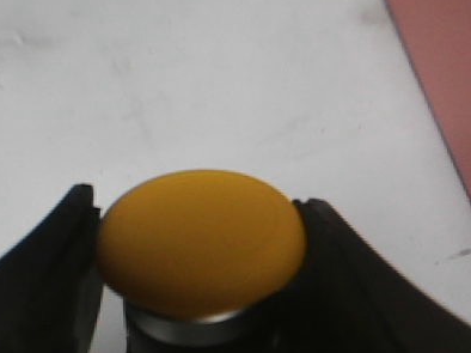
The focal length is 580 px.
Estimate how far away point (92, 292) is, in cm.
11.3
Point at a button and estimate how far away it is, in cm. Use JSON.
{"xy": [202, 243], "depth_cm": 10.3}
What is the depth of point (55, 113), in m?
0.26
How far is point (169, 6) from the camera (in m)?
0.29
